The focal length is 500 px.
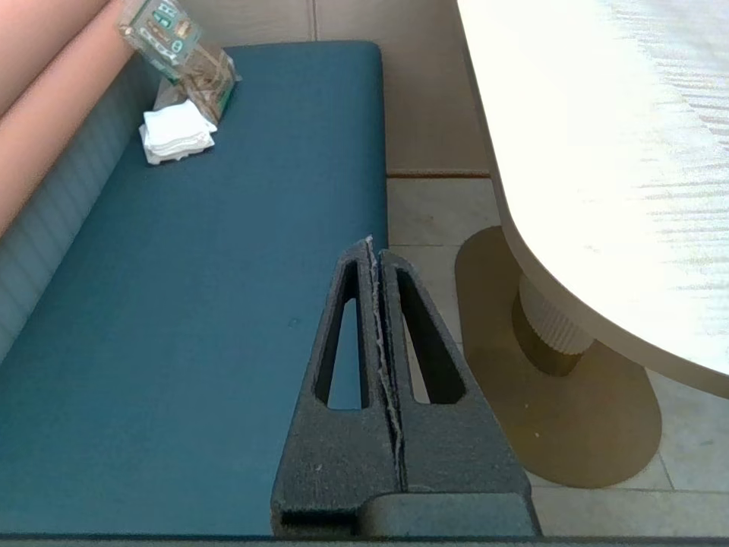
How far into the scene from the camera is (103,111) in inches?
37.95

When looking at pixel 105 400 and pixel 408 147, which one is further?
pixel 408 147

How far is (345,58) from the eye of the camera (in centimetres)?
128.6

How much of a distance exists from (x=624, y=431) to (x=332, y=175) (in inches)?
33.10

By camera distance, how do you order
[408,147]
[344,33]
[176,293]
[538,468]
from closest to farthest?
[176,293], [538,468], [344,33], [408,147]

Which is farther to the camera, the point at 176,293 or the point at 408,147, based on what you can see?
the point at 408,147

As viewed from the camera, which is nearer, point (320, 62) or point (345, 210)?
point (345, 210)

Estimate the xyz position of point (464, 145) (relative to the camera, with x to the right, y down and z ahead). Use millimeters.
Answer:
(331, -429, 1689)

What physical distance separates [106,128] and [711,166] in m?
0.999

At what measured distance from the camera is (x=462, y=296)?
1.386 metres

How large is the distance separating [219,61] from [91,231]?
500mm

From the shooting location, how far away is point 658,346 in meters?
0.311

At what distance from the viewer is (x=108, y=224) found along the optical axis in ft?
2.874

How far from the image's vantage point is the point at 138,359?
2.229 feet

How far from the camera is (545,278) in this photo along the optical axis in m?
0.352

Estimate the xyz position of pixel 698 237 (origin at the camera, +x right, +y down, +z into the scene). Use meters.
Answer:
(0.239, -0.026, 0.372)

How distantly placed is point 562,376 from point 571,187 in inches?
35.58

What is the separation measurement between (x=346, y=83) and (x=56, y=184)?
687 mm

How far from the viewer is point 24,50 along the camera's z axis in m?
0.669

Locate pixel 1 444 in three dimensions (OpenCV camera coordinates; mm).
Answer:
(-474, 224, 601)

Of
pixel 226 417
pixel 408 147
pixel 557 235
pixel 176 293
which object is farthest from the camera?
pixel 408 147

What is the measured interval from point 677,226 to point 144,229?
2.599ft

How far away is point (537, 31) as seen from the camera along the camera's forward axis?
615mm
